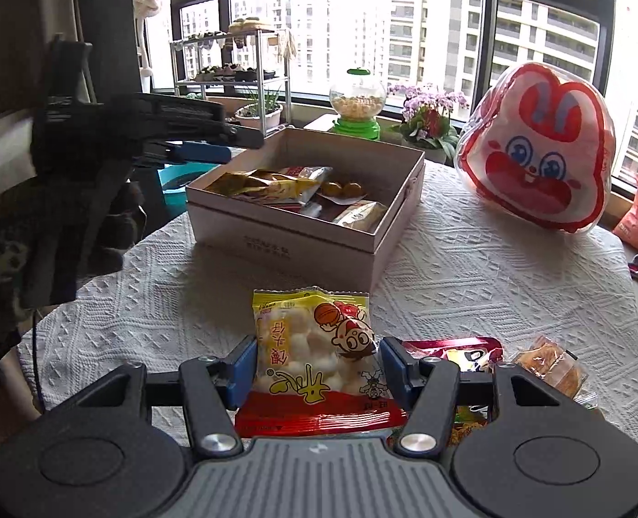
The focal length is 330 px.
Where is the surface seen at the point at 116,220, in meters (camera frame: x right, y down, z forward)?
(-0.129, -0.025, 0.188)

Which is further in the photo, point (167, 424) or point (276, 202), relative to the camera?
point (276, 202)

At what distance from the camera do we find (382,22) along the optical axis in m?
1.755

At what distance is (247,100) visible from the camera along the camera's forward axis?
238.2 centimetres

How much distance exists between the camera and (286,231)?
0.285 metres

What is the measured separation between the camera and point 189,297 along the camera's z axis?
0.294m

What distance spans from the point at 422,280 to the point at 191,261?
9.04 inches

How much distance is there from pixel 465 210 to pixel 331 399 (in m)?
0.367

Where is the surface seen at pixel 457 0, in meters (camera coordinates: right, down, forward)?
(0.801, -1.499, 1.418)

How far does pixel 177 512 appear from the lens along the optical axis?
3.7 cm

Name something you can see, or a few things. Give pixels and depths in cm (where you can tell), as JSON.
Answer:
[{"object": "rabbit-face bag", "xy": [537, 147], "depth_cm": 33.6}, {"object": "white quilted tablecloth", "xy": [473, 270], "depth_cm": 32.0}, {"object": "red wrapper", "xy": [455, 352]}, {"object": "box", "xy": [287, 233], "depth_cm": 28.5}, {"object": "green candy dispenser", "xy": [356, 104], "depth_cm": 46.2}]

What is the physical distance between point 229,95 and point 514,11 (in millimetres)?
2240

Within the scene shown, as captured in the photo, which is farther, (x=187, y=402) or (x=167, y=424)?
(x=167, y=424)

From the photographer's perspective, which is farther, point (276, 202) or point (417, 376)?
point (276, 202)

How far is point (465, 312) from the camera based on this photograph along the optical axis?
278 millimetres

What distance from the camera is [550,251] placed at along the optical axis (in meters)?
0.345

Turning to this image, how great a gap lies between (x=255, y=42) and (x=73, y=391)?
7.074 feet

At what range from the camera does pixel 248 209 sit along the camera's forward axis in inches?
11.48
